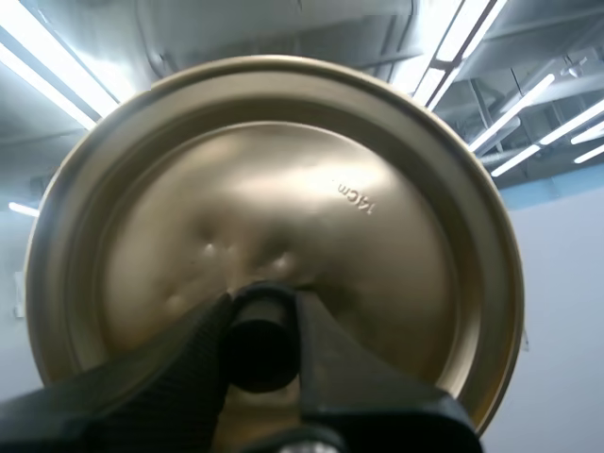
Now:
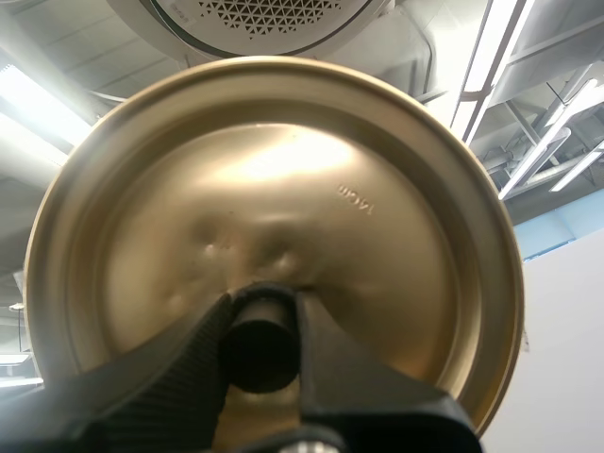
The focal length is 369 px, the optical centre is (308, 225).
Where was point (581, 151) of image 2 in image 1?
[524, 143]
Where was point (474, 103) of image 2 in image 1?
[442, 73]
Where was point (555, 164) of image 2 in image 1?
[499, 151]
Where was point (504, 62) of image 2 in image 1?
[479, 37]
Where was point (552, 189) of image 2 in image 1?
[491, 173]
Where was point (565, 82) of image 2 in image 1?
[527, 73]
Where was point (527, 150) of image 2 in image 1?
[478, 132]
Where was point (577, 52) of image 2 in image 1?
[544, 44]
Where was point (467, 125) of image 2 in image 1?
[431, 95]
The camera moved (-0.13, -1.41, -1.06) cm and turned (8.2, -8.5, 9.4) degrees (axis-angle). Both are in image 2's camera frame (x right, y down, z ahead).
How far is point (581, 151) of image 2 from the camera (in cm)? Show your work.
In image 1: (524, 143)
Lens distortion: small
Without the rotation = (524, 143) rotated by (-8.2, 8.5, -9.4) degrees = (583, 150)
Parallax in x = 583 − 581 = 2 px, too small to triangulate
Depth ≈ 475.2 cm
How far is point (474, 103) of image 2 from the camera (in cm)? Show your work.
In image 1: (442, 73)
Lens distortion: small
Without the rotation = (442, 73) rotated by (-8.2, 8.5, -9.4) degrees = (475, 100)
Parallax in y = 100 − 103 = -3 px, too small to triangulate
Depth ≈ 211.0 cm
